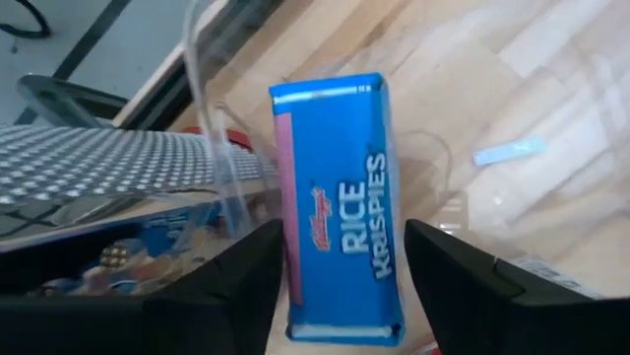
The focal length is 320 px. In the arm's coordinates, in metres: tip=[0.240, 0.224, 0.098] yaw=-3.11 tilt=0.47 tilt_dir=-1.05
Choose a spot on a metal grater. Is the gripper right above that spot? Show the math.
Metal grater: pixel (89, 168)
Spot straight below the gripper: (347, 235)
Error right in the image ≈ -0.071 m
Error up in the image ≈ 0.022 m
Image right, in the arm's axes = (cos(yaw), sin(yaw)) = (cos(-3.11), sin(-3.11)) = (-1.000, -0.032)
Image up, in the arm's axes = (-sin(yaw), cos(yaw)) = (0.032, -1.000)
Move = error right · image right + error up · image up = -0.071 · (-1.000, -0.032) + 0.022 · (0.032, -1.000) = (0.072, -0.020) m
Goal = tip + move = (0.240, 0.224) + (0.072, -0.020) = (0.312, 0.204) m
Distance to move = √(0.072² + (-0.020)²) = 0.075 m
Lined up (within 0.02 m)? 0.075 ≥ 0.02, so no
